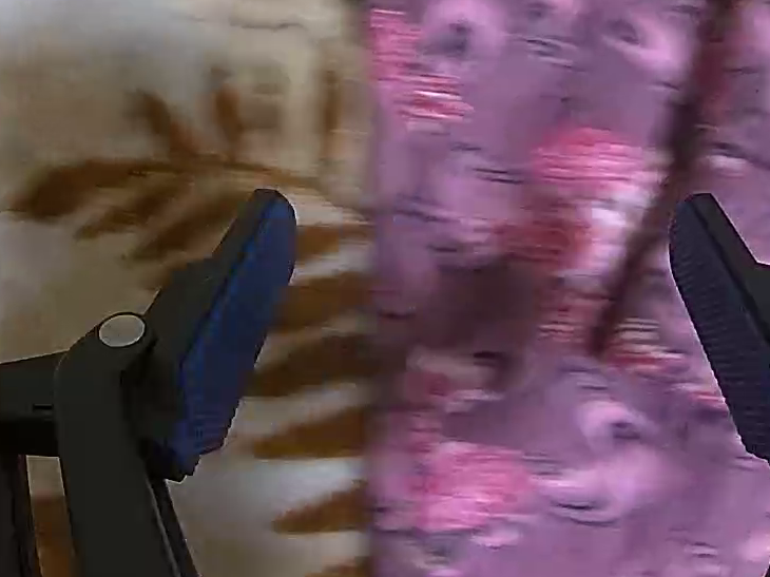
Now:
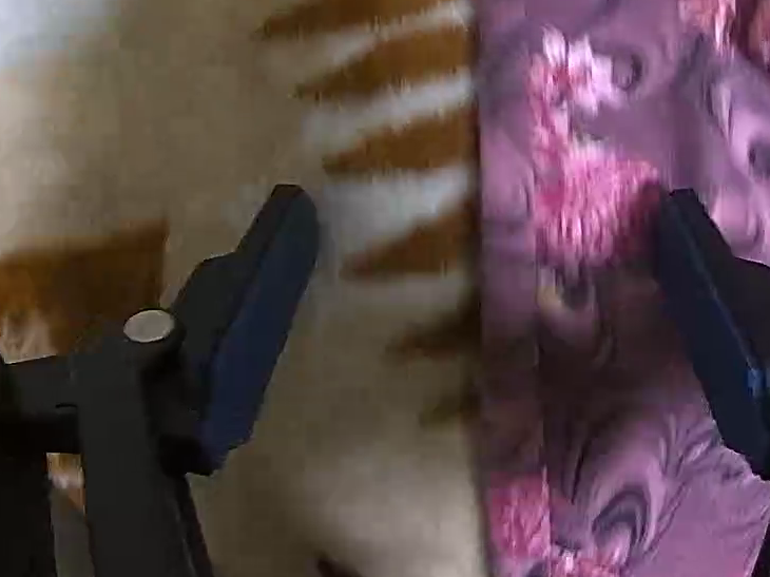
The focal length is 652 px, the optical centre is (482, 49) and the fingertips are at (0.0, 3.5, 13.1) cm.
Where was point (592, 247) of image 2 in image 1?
[465, 519]
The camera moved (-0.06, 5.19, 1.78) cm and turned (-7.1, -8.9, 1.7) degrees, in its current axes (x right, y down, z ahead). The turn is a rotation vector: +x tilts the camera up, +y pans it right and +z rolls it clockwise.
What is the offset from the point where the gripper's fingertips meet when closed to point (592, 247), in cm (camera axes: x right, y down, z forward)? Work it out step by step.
Match in image 1: (465, 519)
Lens distortion: too large to triangulate
Depth by eye ≈ 10.6 cm
Right of the camera ≈ 1.9 cm
Down from the camera ≈ 3.4 cm
From the fingertips = (right, down, depth) − fingertips = (1.9, 3.4, 10.6) − (0.0, 3.5, 13.1) = (1.9, -0.1, -2.5) cm
Between the fingers? yes
